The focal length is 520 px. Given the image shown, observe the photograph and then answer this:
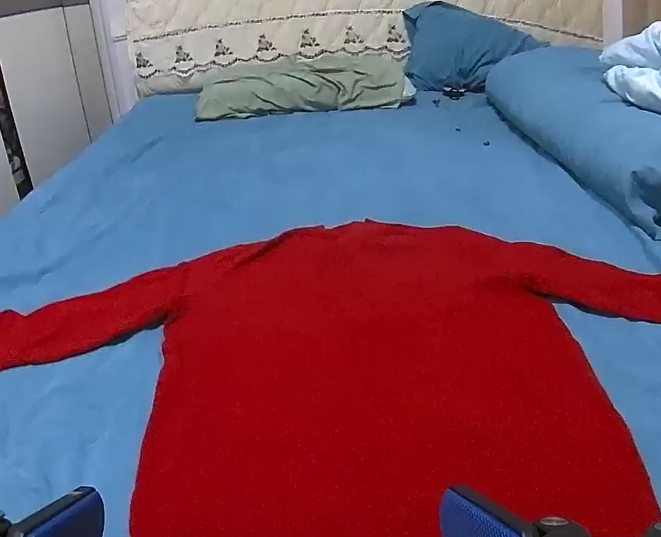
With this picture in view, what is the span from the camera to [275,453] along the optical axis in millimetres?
423

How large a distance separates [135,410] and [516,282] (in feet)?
1.55

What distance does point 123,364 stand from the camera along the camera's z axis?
1.760ft

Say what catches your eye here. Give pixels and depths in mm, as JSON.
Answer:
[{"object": "red sweater", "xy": [369, 390], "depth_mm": 487}]

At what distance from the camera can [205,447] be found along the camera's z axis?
42.9 centimetres

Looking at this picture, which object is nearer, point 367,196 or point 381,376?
point 381,376

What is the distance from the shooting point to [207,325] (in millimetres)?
591

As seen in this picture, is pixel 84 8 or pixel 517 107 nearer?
pixel 517 107

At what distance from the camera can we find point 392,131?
1245 millimetres

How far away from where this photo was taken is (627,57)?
907mm

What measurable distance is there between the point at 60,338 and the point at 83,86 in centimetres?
149.3

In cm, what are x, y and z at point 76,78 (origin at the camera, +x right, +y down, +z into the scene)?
(-87.6, -73.4, 165.8)

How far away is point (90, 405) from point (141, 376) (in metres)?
0.06

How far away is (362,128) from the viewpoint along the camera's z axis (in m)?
1.28

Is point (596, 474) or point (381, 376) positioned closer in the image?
point (596, 474)

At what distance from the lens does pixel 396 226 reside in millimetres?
774

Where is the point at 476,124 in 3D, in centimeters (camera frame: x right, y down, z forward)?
(38.3, -38.6, 130.3)

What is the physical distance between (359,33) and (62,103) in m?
1.03
